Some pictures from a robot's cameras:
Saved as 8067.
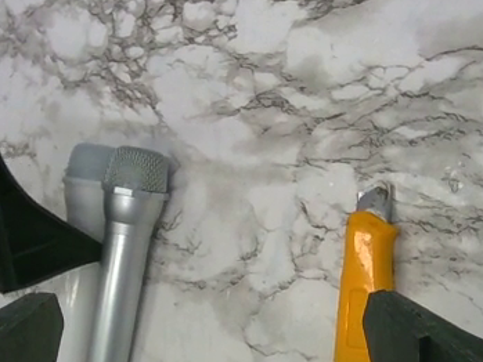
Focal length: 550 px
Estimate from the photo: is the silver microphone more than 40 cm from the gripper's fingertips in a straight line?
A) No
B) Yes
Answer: A
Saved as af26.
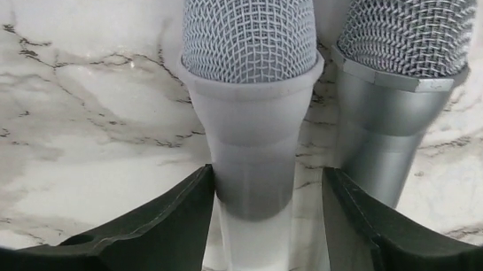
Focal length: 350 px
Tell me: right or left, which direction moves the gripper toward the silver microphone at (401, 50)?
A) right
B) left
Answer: A
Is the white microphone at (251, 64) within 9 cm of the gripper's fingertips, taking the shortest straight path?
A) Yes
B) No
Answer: A
